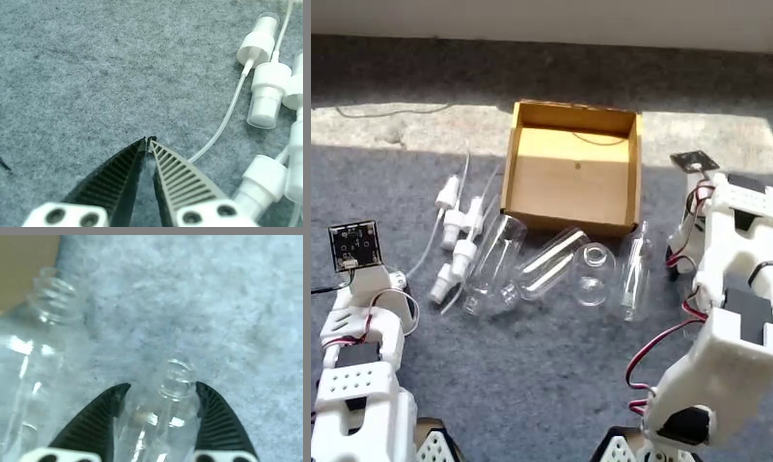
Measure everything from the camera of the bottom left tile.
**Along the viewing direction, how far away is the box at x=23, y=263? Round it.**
About 3 inches.

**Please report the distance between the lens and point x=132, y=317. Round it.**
It's 4 inches away.

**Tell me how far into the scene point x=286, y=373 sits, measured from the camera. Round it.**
The camera is 4 inches from point x=286, y=373.

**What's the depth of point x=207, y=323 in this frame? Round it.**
Approximately 4 inches.

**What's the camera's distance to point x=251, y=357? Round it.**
Somewhere near 4 inches.

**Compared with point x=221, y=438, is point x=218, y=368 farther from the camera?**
Yes.

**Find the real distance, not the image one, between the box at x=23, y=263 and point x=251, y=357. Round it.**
Estimated: 4 inches.

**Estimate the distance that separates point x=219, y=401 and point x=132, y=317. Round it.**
Looks like 2 inches.

